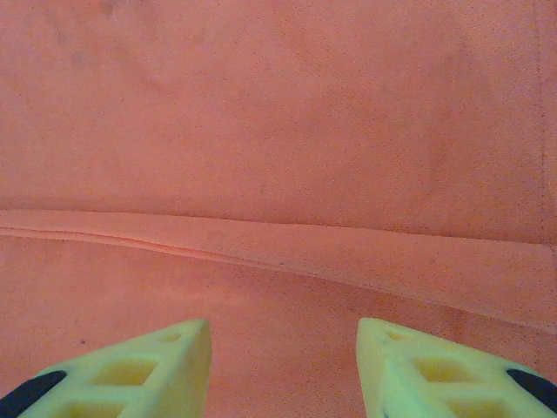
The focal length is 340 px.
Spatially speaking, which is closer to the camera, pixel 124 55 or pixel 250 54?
pixel 250 54

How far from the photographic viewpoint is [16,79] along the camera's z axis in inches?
8.58

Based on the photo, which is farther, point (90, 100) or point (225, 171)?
point (90, 100)

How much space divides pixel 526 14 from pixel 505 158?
2.26 inches

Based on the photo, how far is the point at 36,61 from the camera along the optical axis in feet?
0.700

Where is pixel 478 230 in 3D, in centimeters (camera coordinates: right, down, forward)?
(7.9, 1.0, 13.6)

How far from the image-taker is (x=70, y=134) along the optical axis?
20.2 centimetres

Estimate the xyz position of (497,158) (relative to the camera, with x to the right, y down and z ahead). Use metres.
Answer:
(0.086, -0.019, 0.135)

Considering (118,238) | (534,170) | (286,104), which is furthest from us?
(118,238)

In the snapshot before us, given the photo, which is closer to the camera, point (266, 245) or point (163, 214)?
point (266, 245)

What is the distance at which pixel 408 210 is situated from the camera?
14.4 centimetres

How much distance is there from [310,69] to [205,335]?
126 mm

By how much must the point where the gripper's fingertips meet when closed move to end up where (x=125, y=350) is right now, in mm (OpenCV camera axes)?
(-34, -4, -21)

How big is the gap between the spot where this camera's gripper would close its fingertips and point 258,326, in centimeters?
7.4

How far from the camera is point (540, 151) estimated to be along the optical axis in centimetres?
13.1

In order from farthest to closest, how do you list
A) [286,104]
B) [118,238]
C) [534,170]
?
[118,238] → [286,104] → [534,170]

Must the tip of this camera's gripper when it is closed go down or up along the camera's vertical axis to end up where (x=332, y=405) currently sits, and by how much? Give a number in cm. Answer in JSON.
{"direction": "down", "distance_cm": 5.4}

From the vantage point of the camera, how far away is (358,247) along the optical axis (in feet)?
0.478

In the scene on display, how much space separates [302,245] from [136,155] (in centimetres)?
10.6

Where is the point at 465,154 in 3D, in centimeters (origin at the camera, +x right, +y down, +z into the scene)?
(7.5, -2.1, 13.8)

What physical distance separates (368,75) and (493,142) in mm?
59

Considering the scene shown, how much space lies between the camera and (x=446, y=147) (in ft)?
0.461

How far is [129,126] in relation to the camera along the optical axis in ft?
0.622

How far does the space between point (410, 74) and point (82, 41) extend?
189 millimetres

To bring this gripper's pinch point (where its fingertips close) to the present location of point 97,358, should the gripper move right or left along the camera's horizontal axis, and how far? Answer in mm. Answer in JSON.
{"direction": "left", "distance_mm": 38}

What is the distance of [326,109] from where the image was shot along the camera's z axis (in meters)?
0.156
